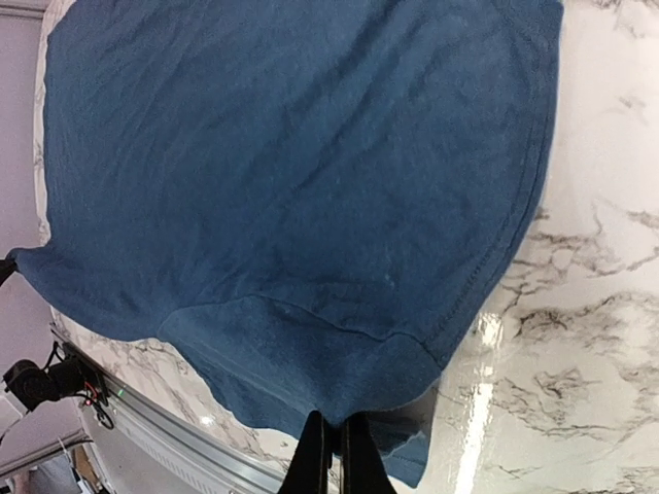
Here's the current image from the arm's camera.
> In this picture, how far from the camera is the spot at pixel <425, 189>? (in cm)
About 16.3 centimeters.
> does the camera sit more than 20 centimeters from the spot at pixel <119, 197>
Yes.
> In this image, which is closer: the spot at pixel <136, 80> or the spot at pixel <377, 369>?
The spot at pixel <377, 369>.
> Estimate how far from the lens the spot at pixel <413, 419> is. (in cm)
About 18.8 centimeters.
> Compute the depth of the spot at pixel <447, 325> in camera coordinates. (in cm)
About 16.6 centimeters.
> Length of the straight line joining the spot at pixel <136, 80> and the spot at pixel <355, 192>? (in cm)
About 25.5 centimeters.
